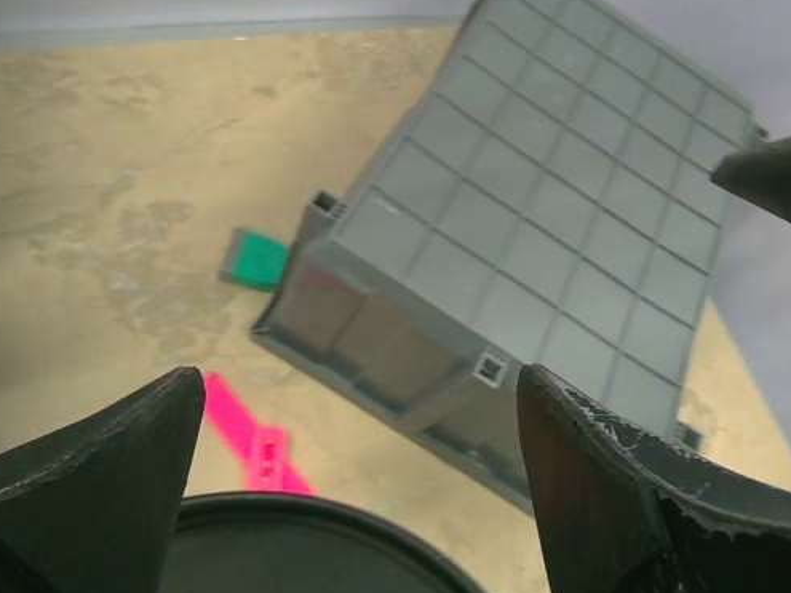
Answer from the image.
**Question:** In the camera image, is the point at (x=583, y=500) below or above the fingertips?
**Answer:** below

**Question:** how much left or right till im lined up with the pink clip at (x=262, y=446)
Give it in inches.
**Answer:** 3.5 inches left

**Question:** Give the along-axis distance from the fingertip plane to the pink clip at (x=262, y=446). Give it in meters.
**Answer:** ~0.139 meters

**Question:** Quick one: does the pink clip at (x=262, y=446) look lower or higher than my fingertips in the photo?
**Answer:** lower

